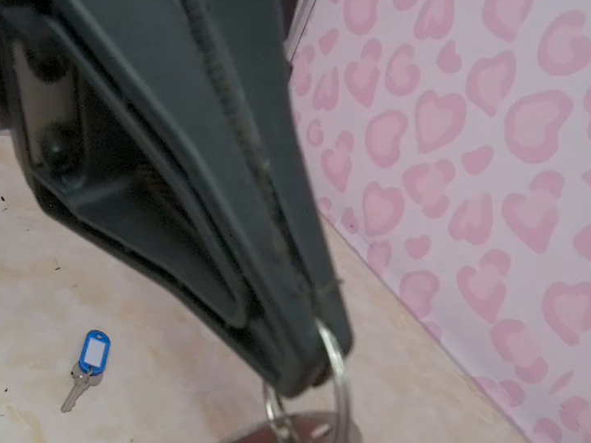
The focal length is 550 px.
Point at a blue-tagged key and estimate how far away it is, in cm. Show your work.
Pixel: (87, 372)
Endpoints: (73, 406), (103, 333)
Size in pixels = sqrt((103 - 73)^2 + (406 - 333)^2) = 79 px
Physical size ≈ 6.8 cm
Distance from the camera = focal length * physical size / size in pixels = 550 * 6.8 / 79 = 47.3 cm
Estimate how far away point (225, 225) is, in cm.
7.9
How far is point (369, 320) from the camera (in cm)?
66.6
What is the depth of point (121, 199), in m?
0.115
